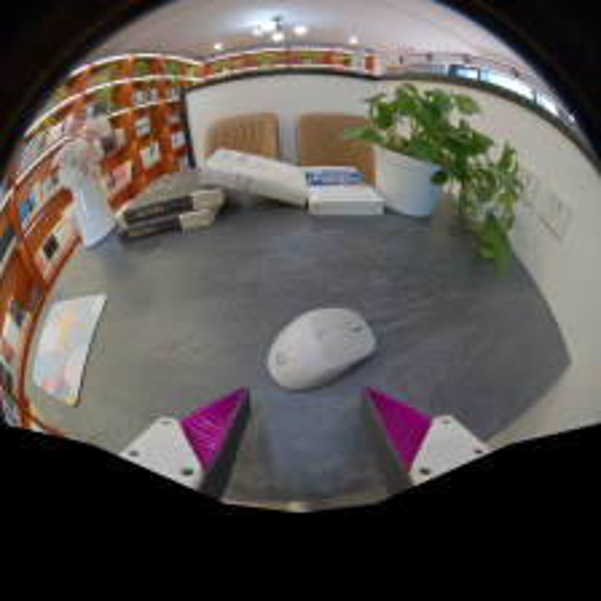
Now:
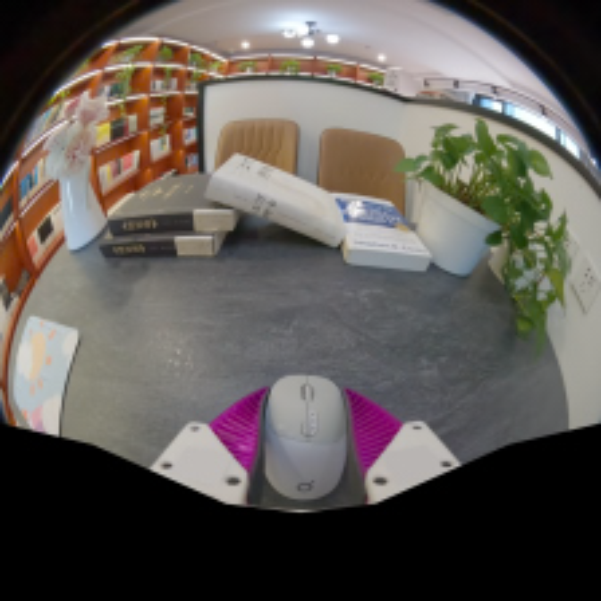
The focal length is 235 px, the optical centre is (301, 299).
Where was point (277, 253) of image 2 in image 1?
[258, 216]
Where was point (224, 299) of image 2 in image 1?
[219, 249]
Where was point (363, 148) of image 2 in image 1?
[336, 128]
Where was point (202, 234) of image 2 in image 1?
[200, 210]
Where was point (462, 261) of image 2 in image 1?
[418, 204]
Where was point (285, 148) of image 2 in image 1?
[267, 138]
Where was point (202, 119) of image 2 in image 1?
[187, 122]
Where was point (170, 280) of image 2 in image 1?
[178, 245]
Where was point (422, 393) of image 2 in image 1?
[373, 295]
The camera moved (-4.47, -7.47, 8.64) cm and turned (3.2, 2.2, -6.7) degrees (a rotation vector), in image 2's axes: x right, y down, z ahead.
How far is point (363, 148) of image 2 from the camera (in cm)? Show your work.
Same point in image 1: (336, 128)
Lens distortion: too large to triangulate
Depth ≈ 78.8 cm
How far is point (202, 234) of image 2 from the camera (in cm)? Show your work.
Same point in image 1: (200, 210)
Lens distortion: too large to triangulate
Depth ≈ 30.2 cm
